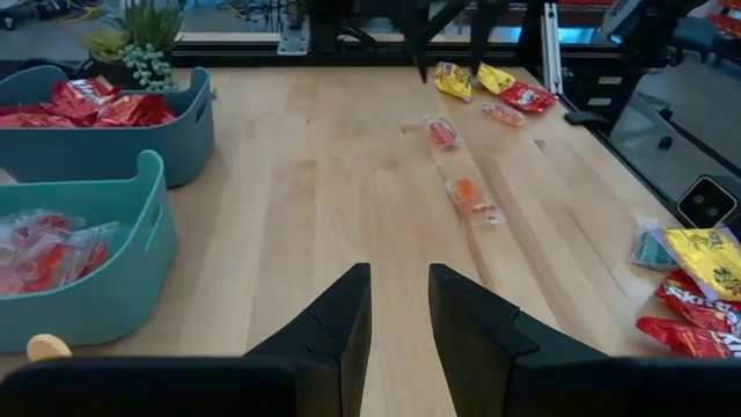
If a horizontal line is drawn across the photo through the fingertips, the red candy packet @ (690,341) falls below it.
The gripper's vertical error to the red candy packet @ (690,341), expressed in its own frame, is 11cm down.
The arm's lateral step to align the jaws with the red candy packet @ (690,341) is 20cm right.
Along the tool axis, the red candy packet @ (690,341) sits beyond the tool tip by 11cm.
